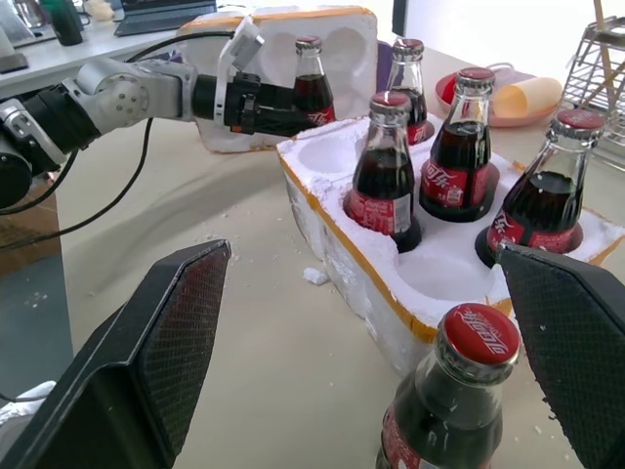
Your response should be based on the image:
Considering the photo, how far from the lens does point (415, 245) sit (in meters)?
0.312

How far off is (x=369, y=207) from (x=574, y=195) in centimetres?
13.2

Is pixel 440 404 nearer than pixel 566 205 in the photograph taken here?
Yes

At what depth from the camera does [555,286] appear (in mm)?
78

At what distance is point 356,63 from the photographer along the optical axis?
0.511 meters

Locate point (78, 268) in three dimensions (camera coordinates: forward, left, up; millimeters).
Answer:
(429, 259, -39)

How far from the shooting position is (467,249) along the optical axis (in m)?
0.300

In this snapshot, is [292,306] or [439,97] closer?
[292,306]

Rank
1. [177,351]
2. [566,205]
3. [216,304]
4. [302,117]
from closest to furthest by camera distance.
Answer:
1. [177,351]
2. [216,304]
3. [566,205]
4. [302,117]

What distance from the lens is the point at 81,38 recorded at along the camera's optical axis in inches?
48.24

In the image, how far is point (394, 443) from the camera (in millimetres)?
191

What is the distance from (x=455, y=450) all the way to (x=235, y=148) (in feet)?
1.551

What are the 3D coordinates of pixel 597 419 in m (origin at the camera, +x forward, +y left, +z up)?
(0.066, -0.050, -0.032)

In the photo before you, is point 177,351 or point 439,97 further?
point 439,97

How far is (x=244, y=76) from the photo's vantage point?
0.419 metres

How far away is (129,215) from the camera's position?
489 mm

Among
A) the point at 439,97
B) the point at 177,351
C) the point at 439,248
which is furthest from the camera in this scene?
the point at 439,97

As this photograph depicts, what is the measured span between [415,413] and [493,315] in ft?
0.194

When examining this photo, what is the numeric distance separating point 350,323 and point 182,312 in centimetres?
28.6

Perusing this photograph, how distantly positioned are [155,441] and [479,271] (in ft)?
0.868

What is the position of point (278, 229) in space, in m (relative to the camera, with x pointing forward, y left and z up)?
(0.443, 0.034, 0.005)

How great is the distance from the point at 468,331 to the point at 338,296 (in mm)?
219

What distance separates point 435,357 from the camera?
16.3 cm
